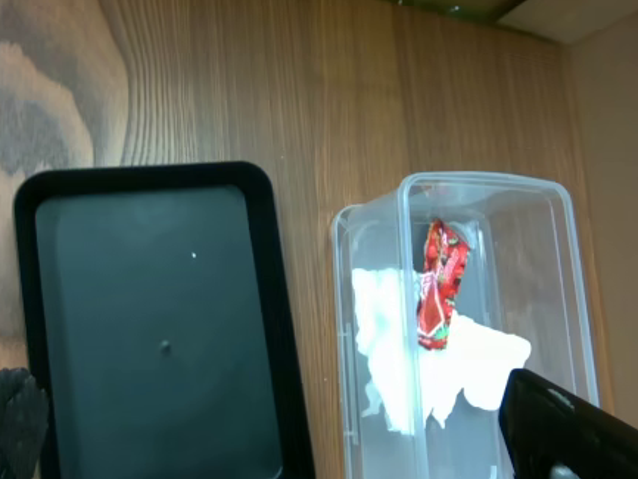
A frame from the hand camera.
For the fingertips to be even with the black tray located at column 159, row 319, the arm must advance 9 in.
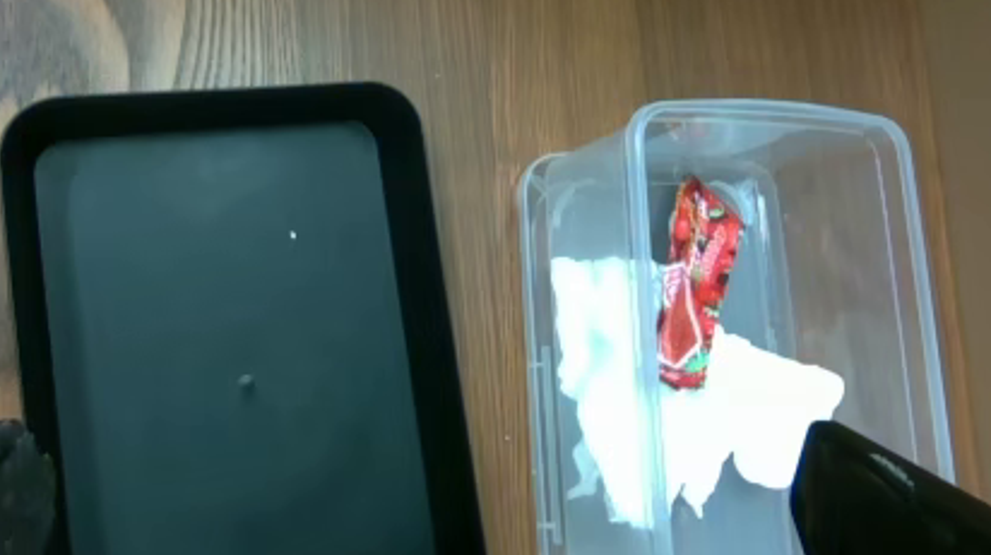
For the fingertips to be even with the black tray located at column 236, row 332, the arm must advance 9 in.
